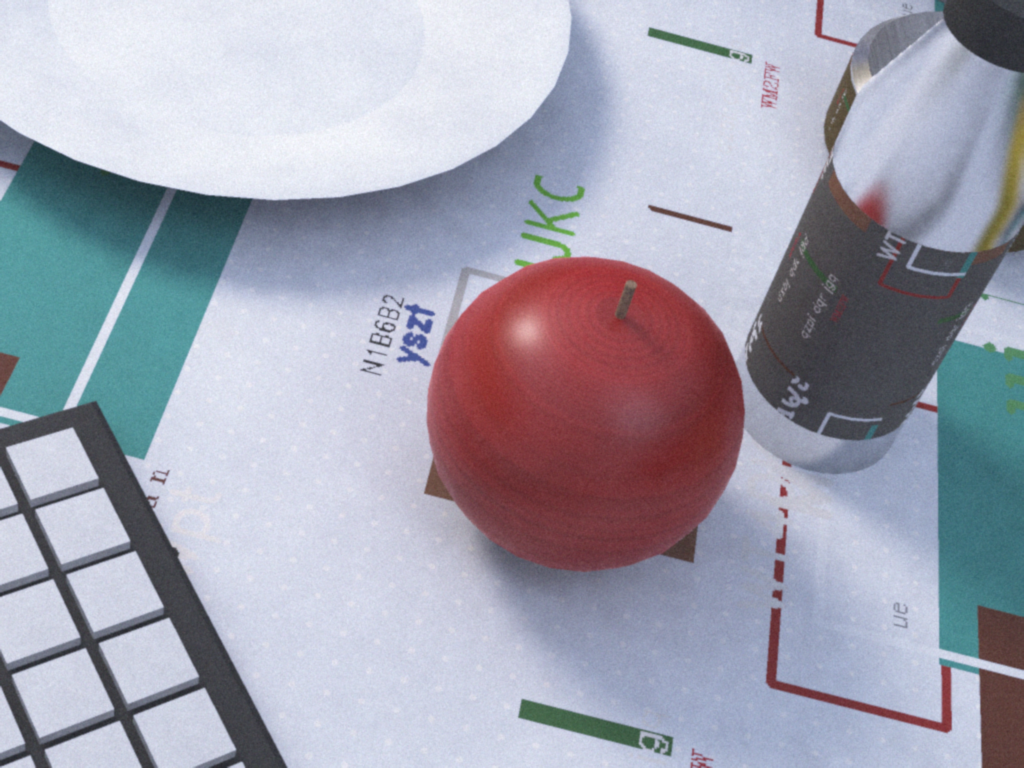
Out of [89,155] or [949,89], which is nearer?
[949,89]

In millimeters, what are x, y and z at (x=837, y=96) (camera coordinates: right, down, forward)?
(104, -92, 531)

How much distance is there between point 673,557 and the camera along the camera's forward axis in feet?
1.384

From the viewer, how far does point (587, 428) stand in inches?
14.30

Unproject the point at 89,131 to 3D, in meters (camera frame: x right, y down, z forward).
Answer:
(-0.117, -0.070, 0.459)

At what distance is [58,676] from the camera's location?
34.9 centimetres

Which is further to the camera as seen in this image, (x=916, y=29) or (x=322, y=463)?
(x=916, y=29)

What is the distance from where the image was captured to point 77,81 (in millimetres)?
484

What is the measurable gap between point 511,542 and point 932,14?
0.261 m

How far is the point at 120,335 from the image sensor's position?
434mm

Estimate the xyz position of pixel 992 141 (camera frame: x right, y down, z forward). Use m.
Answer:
(0.107, -0.054, 0.368)

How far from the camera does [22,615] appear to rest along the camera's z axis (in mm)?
356

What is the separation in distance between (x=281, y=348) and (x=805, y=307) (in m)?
0.138

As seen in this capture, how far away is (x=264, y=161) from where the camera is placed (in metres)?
0.470

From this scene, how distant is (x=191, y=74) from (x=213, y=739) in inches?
9.01

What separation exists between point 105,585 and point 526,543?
95 millimetres

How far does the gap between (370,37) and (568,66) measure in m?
0.066

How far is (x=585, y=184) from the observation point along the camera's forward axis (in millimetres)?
507

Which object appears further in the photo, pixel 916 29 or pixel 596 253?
pixel 916 29

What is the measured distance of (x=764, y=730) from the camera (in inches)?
15.51

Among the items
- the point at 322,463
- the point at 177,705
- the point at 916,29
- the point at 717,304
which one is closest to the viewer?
the point at 177,705

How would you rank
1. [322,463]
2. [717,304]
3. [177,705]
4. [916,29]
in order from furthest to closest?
[916,29], [717,304], [322,463], [177,705]

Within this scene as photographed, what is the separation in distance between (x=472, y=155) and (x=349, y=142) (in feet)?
0.126
